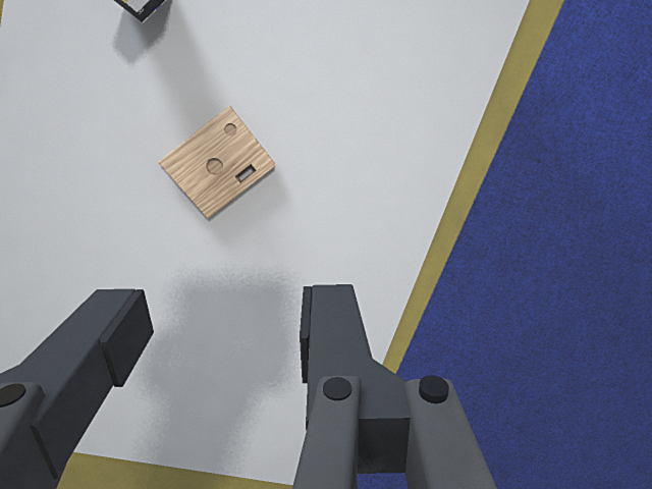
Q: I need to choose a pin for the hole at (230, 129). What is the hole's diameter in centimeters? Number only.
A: 0.8
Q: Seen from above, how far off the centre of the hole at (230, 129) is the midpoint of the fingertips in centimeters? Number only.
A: 3.7
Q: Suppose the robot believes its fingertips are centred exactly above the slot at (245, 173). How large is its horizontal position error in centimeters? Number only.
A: 0.6
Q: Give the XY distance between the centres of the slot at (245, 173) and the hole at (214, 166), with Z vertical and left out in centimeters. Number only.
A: 2.2
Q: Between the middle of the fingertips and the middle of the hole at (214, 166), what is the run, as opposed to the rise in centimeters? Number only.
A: 2.6
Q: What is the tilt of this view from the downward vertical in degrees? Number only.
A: 18
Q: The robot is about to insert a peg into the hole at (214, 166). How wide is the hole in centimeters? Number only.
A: 1.2
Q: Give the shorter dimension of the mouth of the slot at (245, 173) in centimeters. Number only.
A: 0.6
